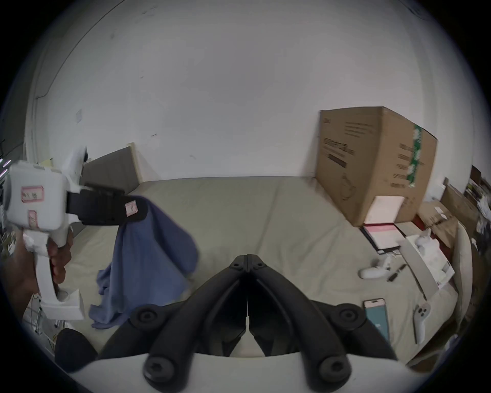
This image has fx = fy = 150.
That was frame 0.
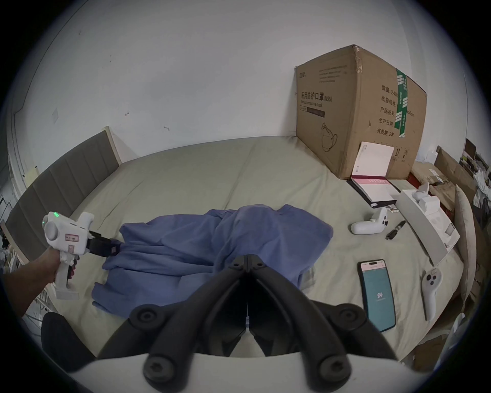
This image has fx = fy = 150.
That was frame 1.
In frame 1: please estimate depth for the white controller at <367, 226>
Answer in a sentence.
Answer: It's about 10.7 inches away.
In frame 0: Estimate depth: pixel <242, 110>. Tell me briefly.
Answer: Maybe 34.1 inches.
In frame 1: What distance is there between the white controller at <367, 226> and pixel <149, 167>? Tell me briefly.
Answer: Close to 40.1 inches.
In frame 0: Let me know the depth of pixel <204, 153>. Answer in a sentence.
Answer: Its depth is about 40.3 inches.
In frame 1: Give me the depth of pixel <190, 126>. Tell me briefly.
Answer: 35.4 inches, roughly.
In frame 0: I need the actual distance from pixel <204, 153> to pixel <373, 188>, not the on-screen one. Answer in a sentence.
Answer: That's roughly 40.9 inches.
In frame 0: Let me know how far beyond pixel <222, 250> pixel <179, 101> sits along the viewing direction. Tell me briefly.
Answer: 15.0 inches.
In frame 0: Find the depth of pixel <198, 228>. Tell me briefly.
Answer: Estimated at 21.9 inches.
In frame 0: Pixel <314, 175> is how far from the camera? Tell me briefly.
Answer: Depth: 40.8 inches.
